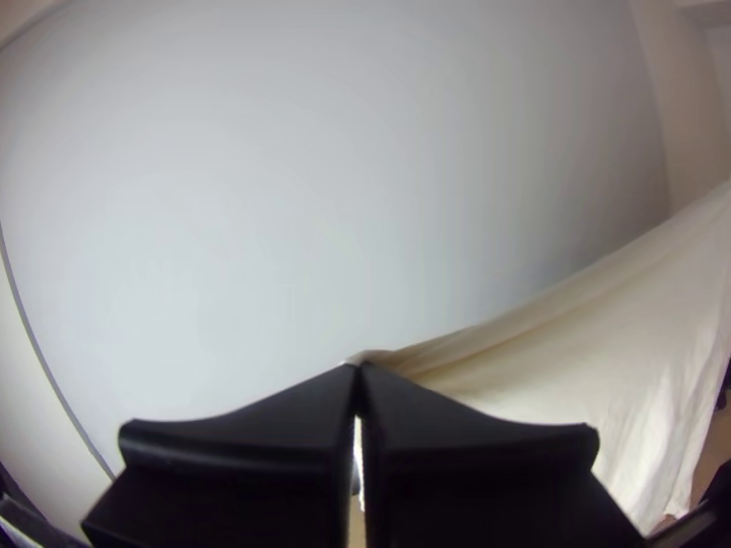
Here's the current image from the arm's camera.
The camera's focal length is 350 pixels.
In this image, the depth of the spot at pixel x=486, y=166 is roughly 13 inches.
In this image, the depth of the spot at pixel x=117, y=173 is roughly 15 inches.
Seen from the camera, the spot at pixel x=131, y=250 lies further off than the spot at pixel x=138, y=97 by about 2 inches.
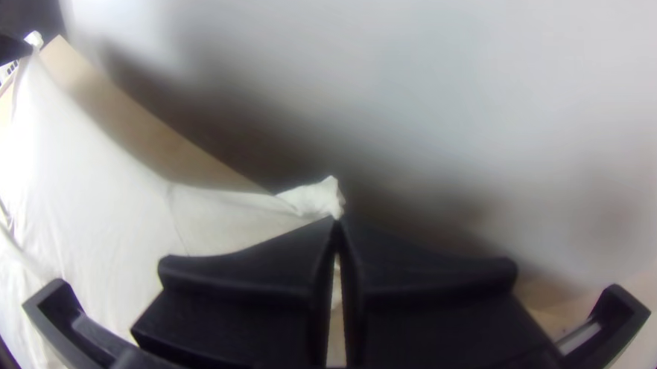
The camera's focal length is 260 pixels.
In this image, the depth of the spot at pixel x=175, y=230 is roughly 8 inches.
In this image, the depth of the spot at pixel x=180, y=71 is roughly 12 inches.
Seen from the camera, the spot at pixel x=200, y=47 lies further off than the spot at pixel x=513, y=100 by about 4 inches.
